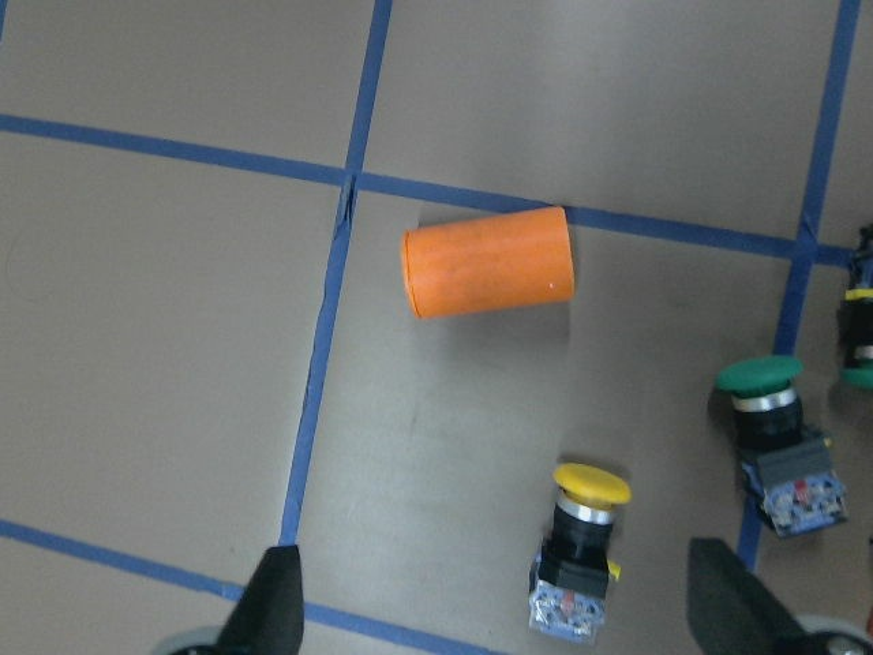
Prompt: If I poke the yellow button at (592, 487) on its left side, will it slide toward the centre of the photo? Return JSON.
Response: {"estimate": "no"}

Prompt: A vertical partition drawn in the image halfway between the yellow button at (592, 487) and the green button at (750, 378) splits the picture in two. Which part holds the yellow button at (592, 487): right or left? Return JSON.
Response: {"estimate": "left"}

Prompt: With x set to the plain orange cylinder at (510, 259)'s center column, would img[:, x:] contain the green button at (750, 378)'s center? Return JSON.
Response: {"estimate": "yes"}

